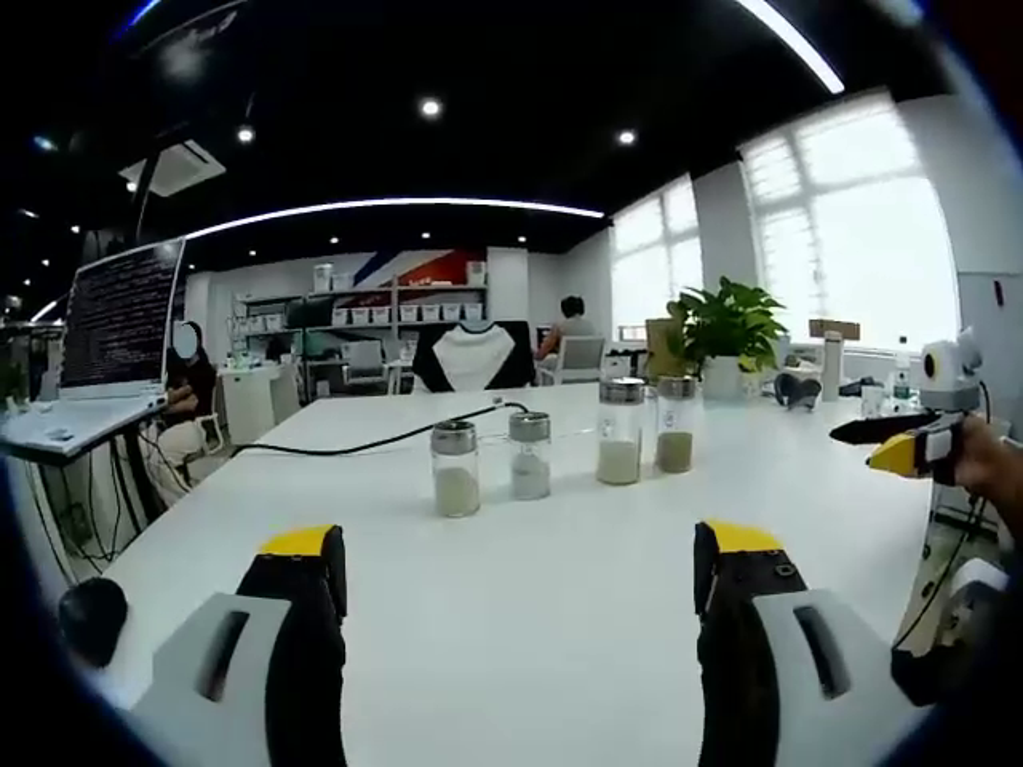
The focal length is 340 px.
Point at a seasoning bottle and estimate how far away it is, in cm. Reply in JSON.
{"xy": [453, 438], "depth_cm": 29.9}
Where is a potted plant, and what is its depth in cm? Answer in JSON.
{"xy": [723, 334], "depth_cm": 83.6}
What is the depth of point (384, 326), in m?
4.764
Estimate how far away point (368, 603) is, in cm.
17.3
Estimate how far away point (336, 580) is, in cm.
7.6
